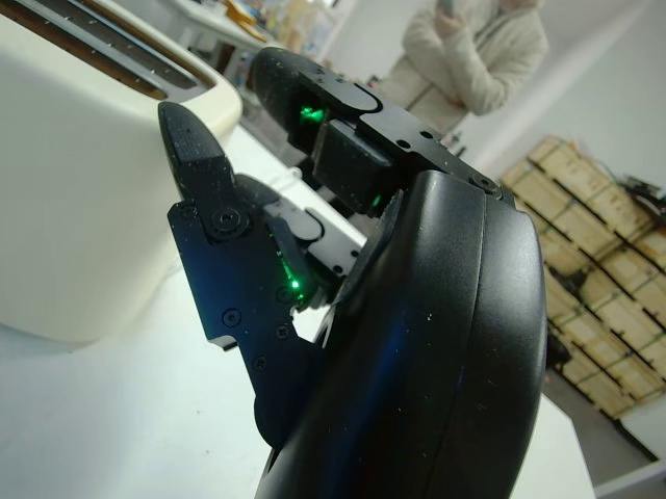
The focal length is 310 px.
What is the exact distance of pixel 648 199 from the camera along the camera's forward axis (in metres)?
2.068

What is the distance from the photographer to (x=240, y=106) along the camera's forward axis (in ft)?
0.633

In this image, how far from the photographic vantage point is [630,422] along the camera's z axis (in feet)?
8.024

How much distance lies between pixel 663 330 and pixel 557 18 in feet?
7.927

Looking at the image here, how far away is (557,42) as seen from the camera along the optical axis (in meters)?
2.344

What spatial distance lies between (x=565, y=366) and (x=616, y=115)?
197.7 cm

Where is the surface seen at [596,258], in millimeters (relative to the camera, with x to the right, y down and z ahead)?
(2037, 96, 2318)

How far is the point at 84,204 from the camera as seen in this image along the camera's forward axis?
13.4 centimetres

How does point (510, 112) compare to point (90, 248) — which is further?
point (510, 112)

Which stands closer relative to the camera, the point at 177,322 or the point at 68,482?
the point at 68,482

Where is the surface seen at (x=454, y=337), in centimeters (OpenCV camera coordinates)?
(2.2, 1.5, 5.2)

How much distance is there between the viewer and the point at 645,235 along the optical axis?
2146 mm

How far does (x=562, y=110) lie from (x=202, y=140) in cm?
313.2

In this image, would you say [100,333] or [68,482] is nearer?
[68,482]

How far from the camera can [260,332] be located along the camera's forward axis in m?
0.070

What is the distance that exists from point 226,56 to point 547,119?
2471 millimetres

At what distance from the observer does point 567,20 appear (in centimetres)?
228.7

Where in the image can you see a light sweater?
[479, 53]
